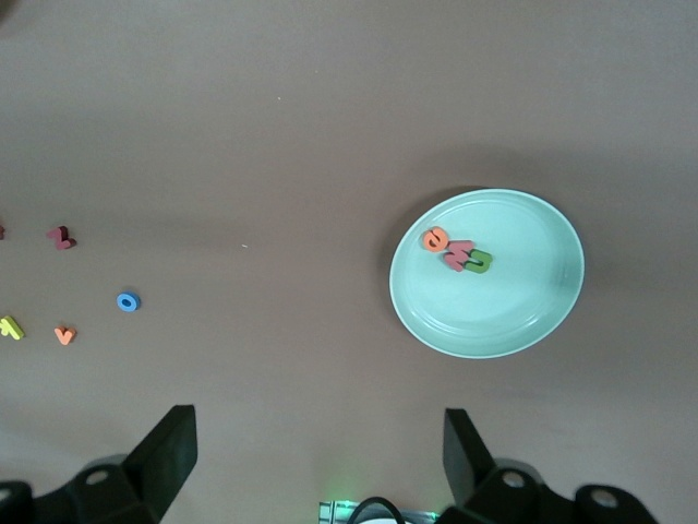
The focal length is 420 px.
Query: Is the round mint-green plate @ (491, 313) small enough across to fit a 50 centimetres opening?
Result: Yes.
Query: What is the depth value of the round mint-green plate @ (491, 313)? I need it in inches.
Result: Around 18.9 inches.
